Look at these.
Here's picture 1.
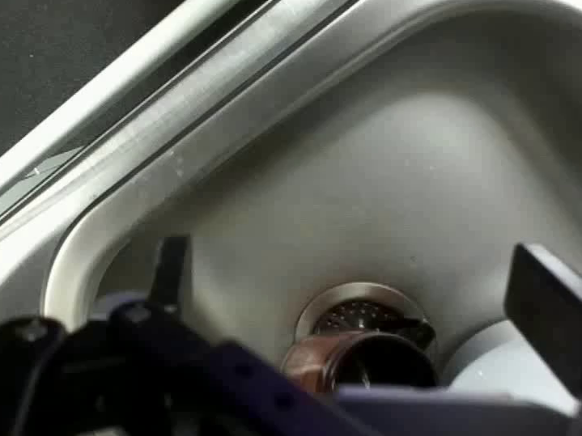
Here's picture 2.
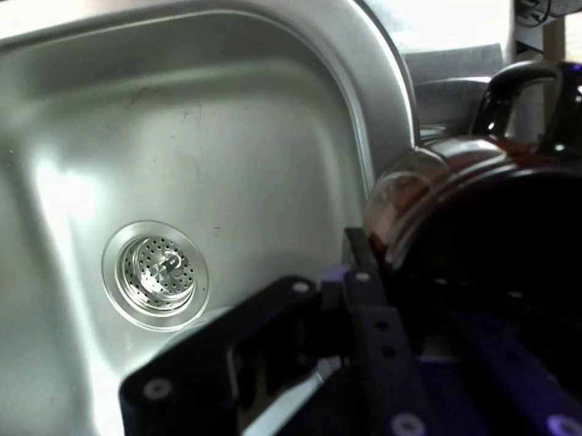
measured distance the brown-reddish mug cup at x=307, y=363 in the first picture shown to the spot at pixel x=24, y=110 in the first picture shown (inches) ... 40.0
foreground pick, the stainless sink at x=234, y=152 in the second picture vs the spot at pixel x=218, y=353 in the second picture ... spot at pixel x=218, y=353 in the second picture
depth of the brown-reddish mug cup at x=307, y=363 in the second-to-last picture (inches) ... 19.4
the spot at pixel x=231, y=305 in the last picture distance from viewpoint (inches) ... 17.4
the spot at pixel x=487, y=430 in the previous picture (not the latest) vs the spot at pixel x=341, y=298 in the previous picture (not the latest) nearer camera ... spot at pixel x=487, y=430 in the previous picture (not the latest)
